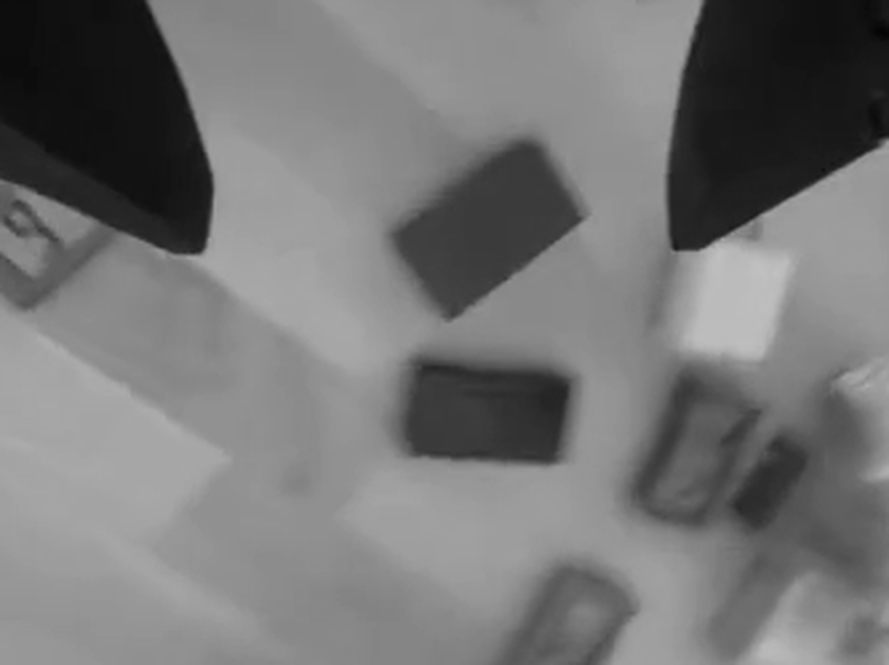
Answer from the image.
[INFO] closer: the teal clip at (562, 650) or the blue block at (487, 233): The blue block
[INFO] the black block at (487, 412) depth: 12.7 inches
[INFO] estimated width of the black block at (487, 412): 1.4 inches
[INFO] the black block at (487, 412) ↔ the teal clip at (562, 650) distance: 4.5 inches
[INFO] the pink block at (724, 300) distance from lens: 12.9 inches
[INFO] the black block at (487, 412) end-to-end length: 2.4 inches
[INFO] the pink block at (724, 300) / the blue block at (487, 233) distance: 3.7 inches
